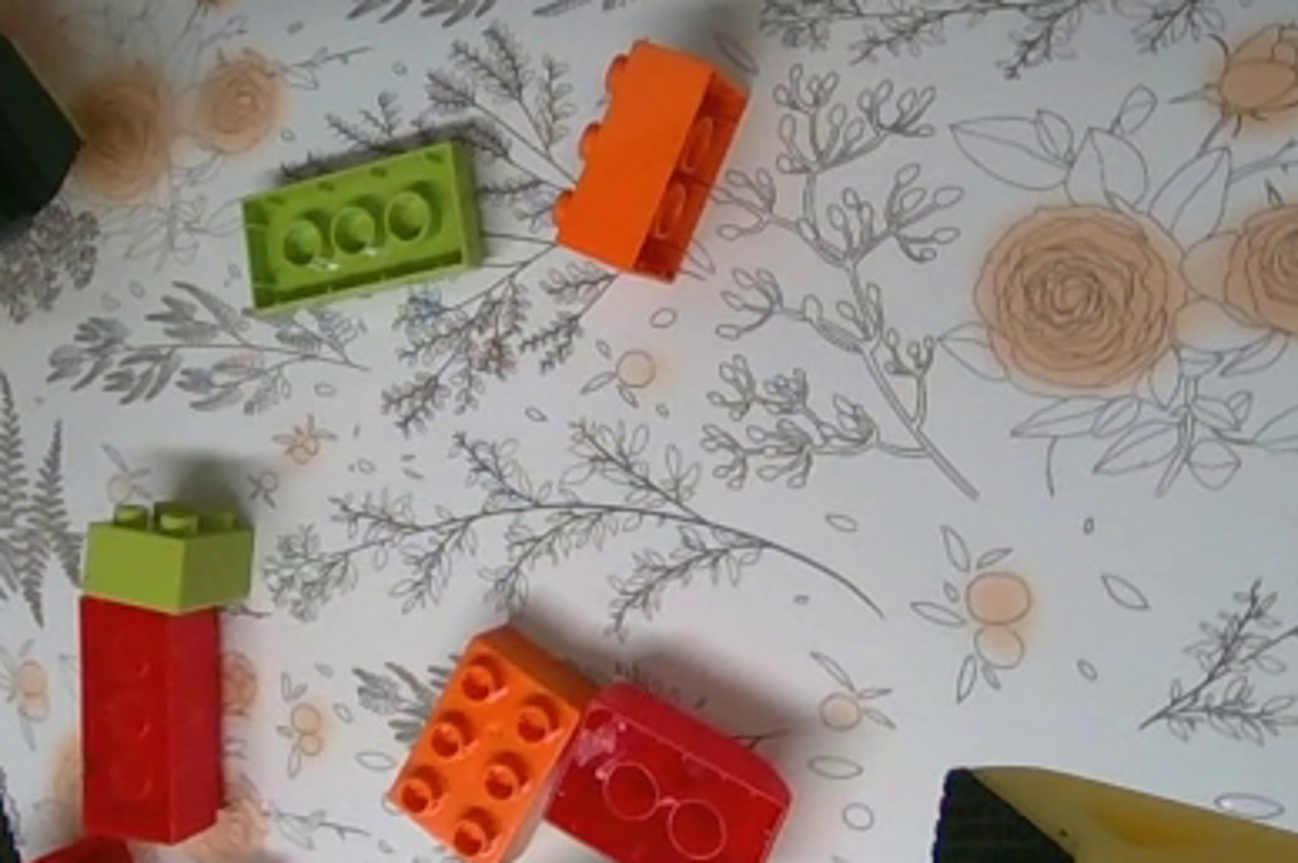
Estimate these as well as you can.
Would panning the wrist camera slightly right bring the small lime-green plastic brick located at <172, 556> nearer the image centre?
no
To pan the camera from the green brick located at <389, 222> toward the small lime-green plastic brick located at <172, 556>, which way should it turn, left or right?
left
